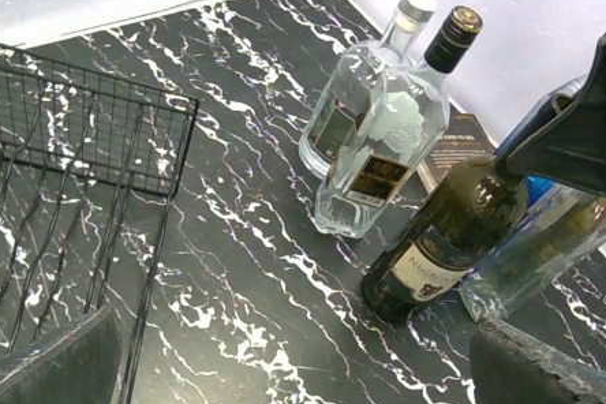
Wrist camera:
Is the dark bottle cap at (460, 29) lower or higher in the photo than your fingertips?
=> Higher
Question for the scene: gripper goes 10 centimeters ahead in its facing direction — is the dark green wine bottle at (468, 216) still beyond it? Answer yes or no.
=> Yes
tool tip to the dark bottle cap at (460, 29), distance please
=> 39.4 centimeters
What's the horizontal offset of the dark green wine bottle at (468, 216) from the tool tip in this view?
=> 14.5 centimeters right
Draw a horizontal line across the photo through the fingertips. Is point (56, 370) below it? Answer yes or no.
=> Yes
